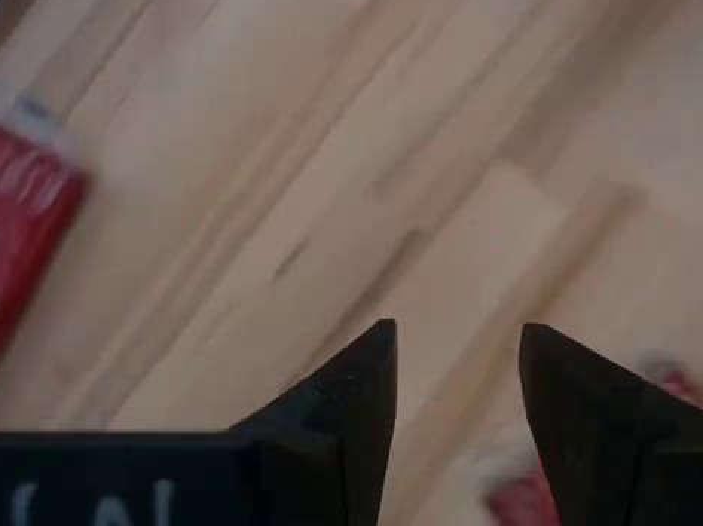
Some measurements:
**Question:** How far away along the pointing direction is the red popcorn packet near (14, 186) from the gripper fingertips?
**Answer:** Roughly 12.5 centimeters

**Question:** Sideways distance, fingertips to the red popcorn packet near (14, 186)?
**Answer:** 20.2 centimeters to the left

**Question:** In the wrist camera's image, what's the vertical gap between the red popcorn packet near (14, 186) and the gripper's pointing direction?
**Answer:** 1.3 centimeters up

